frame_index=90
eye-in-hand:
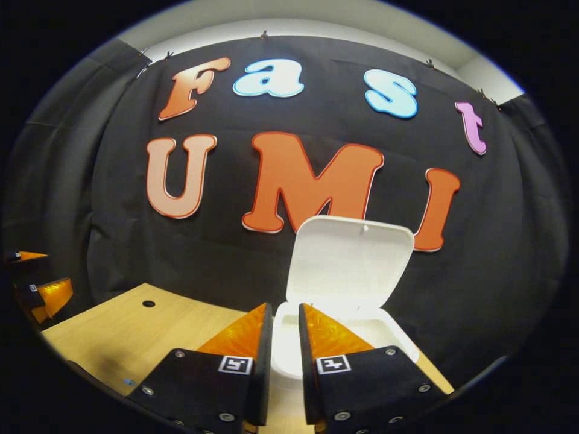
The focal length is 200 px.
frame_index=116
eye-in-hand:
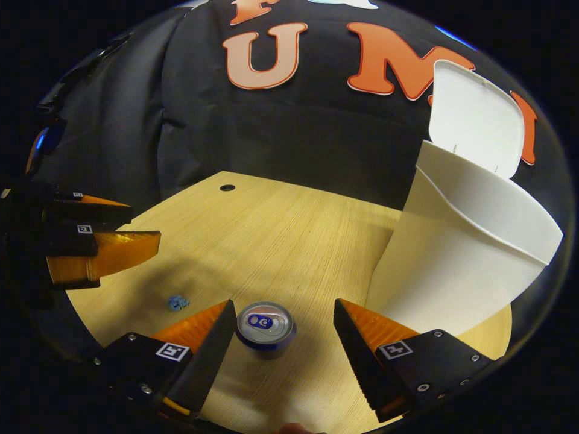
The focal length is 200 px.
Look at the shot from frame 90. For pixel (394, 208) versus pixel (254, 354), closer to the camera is pixel (254, 354).
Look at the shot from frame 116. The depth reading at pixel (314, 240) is 40.2 cm.
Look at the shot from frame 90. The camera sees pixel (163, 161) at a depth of 52.3 cm.
